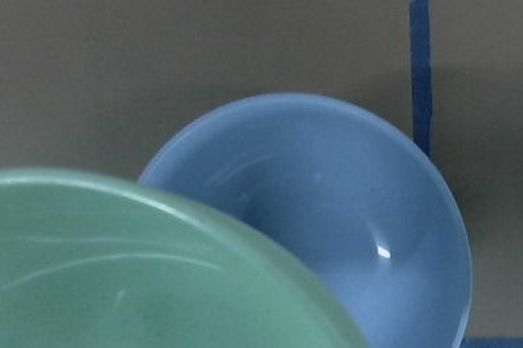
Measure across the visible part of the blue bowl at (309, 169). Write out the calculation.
Physical size ≈ 13.8 cm
Edges: (217, 108), (463, 331)
Apparent size = √((463 - 217)² + (331 - 108)²) = 332 px
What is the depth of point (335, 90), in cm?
32.3
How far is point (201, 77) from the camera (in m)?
0.327
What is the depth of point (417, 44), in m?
0.317
